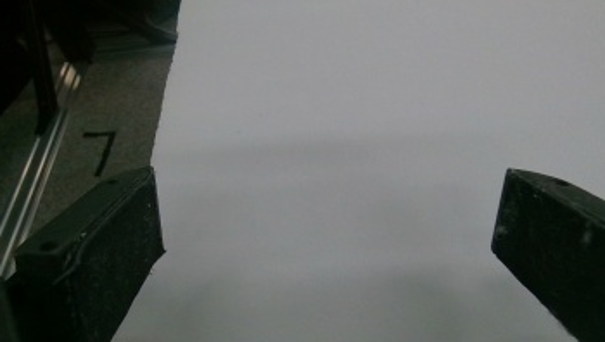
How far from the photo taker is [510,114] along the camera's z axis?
205 mm

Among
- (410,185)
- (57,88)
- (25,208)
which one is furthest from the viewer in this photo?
(57,88)

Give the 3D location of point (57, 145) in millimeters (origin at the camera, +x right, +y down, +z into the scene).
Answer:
(-812, -83, 1210)

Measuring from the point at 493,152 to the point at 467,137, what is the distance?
0.015 m

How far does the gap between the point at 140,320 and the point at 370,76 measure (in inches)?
6.88

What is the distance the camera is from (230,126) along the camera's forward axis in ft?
0.679

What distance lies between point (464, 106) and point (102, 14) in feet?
4.550

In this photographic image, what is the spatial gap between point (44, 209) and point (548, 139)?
125.6 centimetres

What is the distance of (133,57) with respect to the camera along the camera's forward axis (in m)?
1.462

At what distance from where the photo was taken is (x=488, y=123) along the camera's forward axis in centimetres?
20.2

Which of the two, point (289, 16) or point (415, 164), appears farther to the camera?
point (289, 16)

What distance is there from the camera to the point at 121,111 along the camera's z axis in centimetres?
129.6

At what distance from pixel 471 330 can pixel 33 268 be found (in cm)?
14.4

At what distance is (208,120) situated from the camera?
21.0cm

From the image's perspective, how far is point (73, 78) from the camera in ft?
4.323

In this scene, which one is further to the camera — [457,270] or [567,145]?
[567,145]

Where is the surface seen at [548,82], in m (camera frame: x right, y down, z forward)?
(0.139, -0.050, 0.217)

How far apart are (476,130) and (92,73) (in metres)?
1.557

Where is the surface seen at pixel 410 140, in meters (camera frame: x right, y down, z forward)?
(0.056, -0.016, 0.197)

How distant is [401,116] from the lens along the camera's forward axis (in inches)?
8.11

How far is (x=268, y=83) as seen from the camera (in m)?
0.224

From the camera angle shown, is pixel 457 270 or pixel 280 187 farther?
pixel 280 187

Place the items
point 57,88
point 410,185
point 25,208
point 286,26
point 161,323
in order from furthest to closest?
point 57,88, point 25,208, point 286,26, point 410,185, point 161,323
